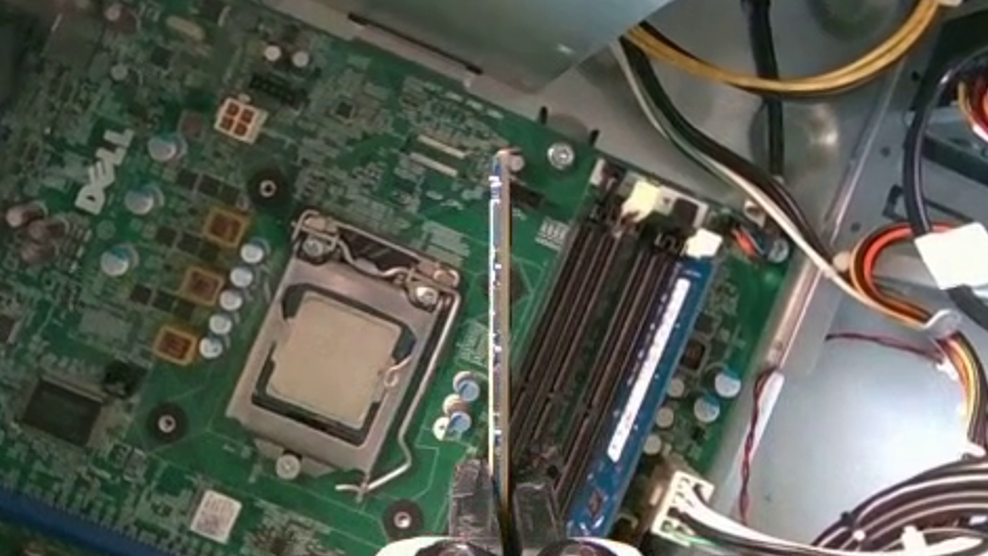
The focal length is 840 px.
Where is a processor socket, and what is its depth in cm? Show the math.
Pixel: (353, 334)
Opposite edges: (304, 460), (386, 242)
Size in pixels = √((386 - 304)² + (460 - 242)²) = 233 px
True size ≈ 6.8 cm
Distance from the camera = focal length × true size / size in pixels = 840 × 6.8 / 233 = 24.5 cm
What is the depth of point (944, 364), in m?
0.271
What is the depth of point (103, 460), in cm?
24.4
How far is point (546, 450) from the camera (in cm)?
24.5
